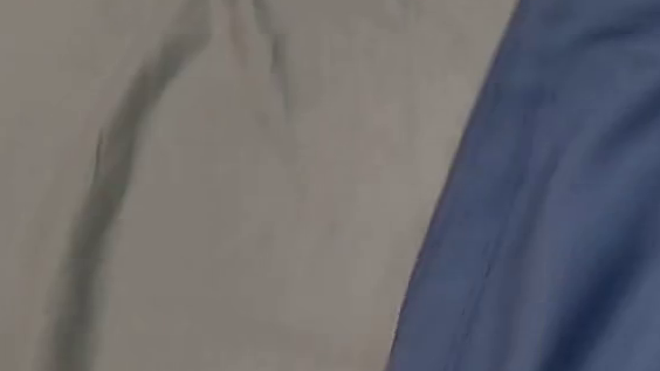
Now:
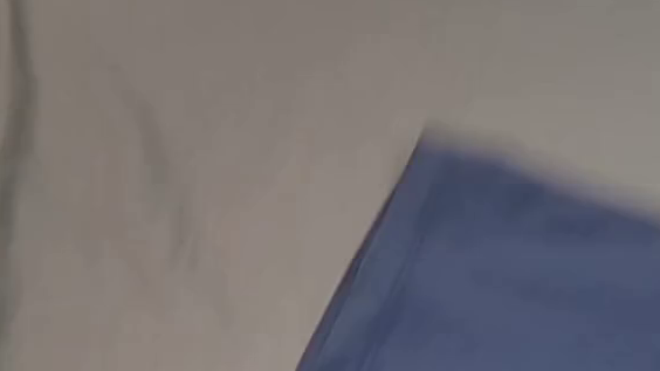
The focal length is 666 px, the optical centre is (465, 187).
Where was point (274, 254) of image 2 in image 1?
[480, 2]
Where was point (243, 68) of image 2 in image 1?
out of view
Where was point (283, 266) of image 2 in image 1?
[489, 8]
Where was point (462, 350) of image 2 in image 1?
[629, 46]
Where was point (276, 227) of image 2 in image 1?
out of view
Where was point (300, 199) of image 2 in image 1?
out of view
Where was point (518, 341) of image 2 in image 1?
out of view
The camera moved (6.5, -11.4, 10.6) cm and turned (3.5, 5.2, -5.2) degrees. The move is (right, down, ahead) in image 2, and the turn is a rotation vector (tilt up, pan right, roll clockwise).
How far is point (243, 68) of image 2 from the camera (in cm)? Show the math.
In image 1: out of view, so can't triangulate
Depth by eye ≈ 37.1 cm
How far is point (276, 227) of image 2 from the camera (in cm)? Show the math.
In image 1: out of view, so can't triangulate
Depth by eye ≈ 28.9 cm
